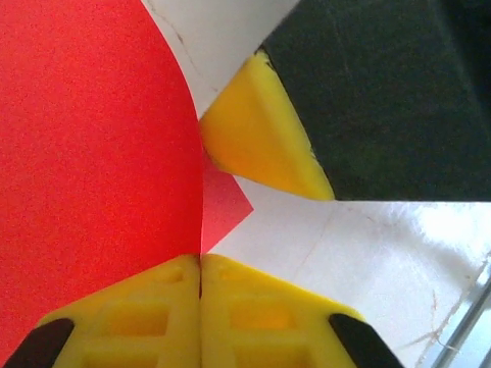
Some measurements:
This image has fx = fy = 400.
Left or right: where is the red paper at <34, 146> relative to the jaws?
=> left
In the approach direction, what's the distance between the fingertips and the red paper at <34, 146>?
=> 4.3 centimetres
